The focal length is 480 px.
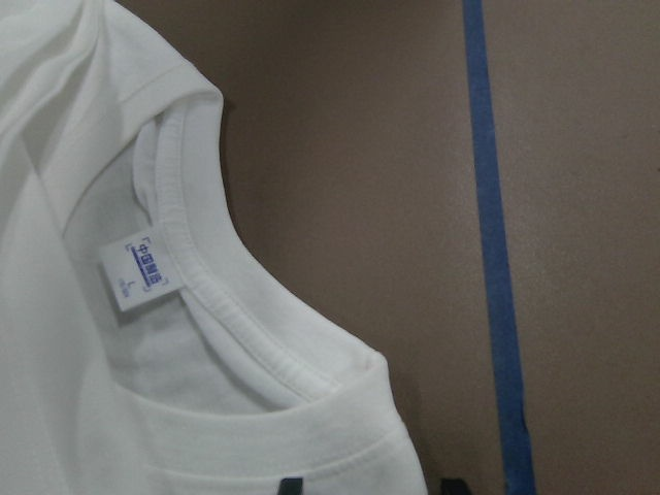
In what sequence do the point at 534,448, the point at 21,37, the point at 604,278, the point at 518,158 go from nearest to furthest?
the point at 534,448 → the point at 604,278 → the point at 518,158 → the point at 21,37

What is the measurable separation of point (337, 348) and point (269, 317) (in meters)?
0.03

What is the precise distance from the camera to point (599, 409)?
0.17 m

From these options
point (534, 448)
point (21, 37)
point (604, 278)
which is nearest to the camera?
point (534, 448)

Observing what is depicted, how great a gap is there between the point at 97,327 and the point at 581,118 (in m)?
0.23

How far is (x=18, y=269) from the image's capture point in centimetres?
19.4

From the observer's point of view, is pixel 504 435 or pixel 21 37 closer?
pixel 504 435

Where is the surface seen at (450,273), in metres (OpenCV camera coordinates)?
(0.047, 0.011, 0.188)

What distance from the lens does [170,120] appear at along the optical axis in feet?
0.74

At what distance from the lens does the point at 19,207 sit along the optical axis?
0.21 m

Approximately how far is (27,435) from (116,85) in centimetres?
16.4

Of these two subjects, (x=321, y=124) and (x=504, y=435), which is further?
(x=321, y=124)

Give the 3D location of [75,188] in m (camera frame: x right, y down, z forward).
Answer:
(-0.113, -0.026, 0.211)

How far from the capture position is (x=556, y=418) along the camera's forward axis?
16.4cm

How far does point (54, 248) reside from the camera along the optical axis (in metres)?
0.20

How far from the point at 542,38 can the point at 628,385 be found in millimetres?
170

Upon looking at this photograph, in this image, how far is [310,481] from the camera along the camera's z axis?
0.16 meters

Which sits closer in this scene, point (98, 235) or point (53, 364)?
point (53, 364)

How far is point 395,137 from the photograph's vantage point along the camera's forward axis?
0.715 feet

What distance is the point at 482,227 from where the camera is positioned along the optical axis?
197mm

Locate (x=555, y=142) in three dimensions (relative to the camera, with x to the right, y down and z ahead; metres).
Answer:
(0.100, -0.046, 0.213)

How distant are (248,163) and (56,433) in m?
0.13

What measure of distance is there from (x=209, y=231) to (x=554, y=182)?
148mm
